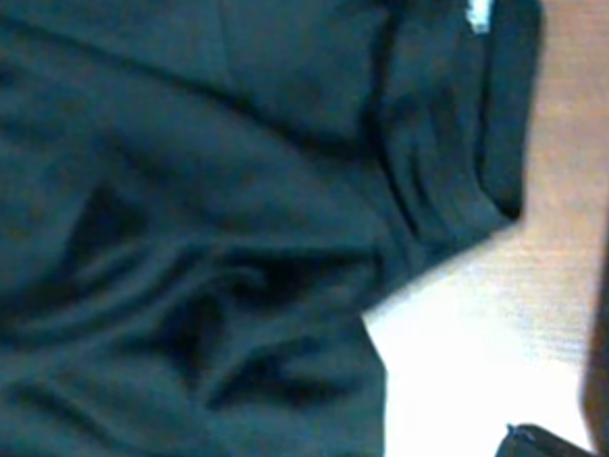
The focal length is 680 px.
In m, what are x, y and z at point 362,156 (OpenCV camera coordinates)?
(0.026, -0.034, 0.328)

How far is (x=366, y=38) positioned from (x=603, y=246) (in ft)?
0.522

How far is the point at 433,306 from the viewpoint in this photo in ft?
1.154

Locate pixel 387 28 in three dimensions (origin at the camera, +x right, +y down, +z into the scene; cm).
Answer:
(3.7, -9.4, 32.5)

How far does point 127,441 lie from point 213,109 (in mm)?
161

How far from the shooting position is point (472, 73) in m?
0.333

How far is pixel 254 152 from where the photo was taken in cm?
31.5

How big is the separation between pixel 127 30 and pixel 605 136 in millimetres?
240

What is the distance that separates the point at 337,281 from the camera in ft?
1.026

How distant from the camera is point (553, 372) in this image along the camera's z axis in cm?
36.9

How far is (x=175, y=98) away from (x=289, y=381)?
0.140 m

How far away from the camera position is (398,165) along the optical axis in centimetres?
32.6

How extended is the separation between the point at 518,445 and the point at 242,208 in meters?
0.225

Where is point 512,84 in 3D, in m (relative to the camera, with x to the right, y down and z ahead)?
(0.095, -0.068, 0.335)

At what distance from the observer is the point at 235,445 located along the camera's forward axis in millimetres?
312

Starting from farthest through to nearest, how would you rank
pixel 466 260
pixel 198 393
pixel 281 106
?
pixel 466 260 > pixel 281 106 > pixel 198 393

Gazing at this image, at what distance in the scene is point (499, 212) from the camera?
333mm

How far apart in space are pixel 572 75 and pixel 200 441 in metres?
0.253

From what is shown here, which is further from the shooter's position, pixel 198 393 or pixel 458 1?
pixel 458 1

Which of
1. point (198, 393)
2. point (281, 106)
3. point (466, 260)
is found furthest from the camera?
point (466, 260)

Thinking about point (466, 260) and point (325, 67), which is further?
point (466, 260)

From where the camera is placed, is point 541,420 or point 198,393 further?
point 541,420

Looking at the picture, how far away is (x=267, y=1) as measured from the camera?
0.317 meters
